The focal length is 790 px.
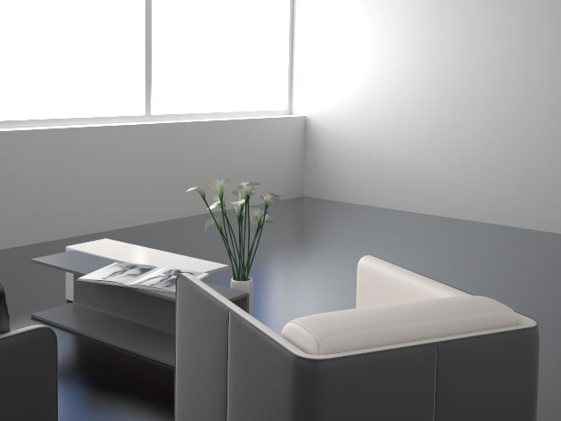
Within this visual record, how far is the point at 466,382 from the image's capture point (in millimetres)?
2084

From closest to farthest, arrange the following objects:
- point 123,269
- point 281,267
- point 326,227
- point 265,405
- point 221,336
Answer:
point 265,405, point 221,336, point 123,269, point 281,267, point 326,227

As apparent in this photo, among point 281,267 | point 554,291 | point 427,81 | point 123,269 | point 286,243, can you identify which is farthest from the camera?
point 427,81

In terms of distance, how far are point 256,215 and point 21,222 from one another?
8.42 feet

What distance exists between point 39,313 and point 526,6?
4.83 m

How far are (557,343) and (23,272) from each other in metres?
3.24

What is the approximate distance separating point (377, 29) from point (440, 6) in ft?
2.30

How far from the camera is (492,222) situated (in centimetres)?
722

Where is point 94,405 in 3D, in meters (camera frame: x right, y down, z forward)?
(-0.74, 0.77, 3.17)

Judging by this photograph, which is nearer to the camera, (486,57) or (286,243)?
(286,243)

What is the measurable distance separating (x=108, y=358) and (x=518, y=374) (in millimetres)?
2094

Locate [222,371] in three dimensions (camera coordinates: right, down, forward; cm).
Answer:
(-17, 46, 231)

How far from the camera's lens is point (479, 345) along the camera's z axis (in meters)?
2.09

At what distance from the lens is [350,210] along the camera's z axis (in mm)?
7747

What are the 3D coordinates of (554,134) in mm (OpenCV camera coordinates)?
(2331, -656, 6755)

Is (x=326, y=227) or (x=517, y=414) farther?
(x=326, y=227)

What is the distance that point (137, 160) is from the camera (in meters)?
6.63

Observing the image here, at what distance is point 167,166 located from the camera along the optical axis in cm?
690

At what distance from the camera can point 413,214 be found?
759 cm

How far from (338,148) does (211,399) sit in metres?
5.96

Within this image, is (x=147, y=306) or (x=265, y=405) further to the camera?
(x=147, y=306)

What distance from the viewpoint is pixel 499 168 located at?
23.3ft

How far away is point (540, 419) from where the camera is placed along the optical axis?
10.4 feet
